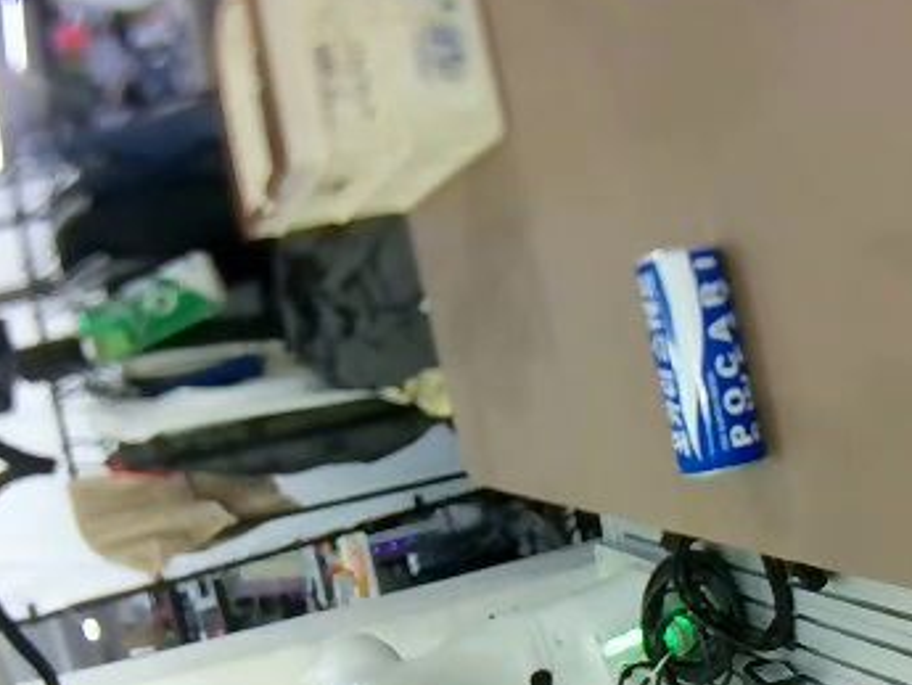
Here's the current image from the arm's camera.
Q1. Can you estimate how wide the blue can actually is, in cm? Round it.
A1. 5 cm

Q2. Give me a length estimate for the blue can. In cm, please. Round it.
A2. 13 cm

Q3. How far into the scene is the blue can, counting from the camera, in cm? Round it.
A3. 54 cm

